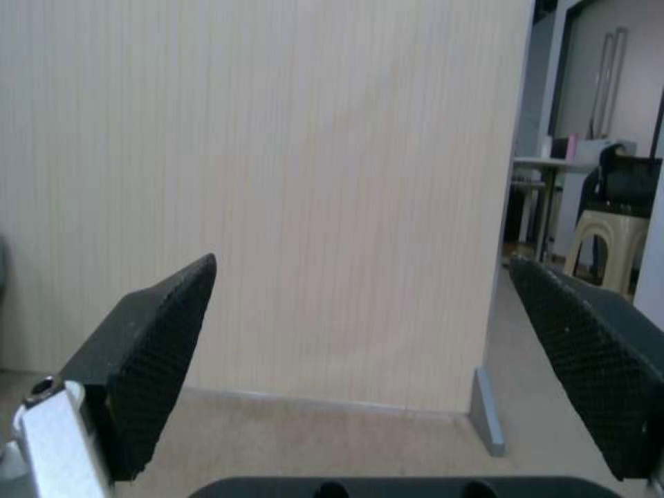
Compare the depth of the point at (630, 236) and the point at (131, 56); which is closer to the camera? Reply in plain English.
Going with the point at (131, 56).
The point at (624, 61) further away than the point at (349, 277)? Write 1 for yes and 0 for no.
1
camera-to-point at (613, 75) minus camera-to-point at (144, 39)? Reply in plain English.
About 3.74 metres further away.
